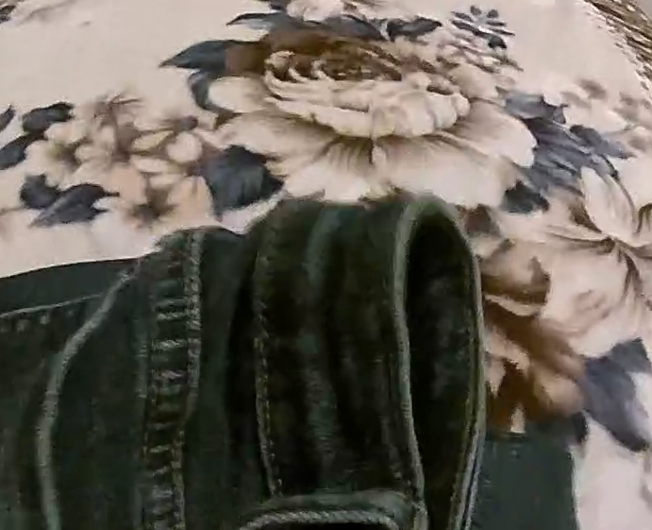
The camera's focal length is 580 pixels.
**i need the depth for pixel [555, 253]
Measure in cm.**
27.8 cm

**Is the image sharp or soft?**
Soft

**Let me know the depth of the point located at [366, 1]. Measure in cm.**
43.9 cm

**Work out how far the cream blanket located at [384, 96] is from the camera's viewpoint. Measure in cm.**
33.9 cm

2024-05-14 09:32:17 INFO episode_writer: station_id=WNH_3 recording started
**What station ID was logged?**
WNH_3

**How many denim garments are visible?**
Just one

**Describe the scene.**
A dark denim garment with visible stitching lies folded on a cream fabric surface. The fabric is printed with large flowers in cream and brown, with dark blue-grey leaves.

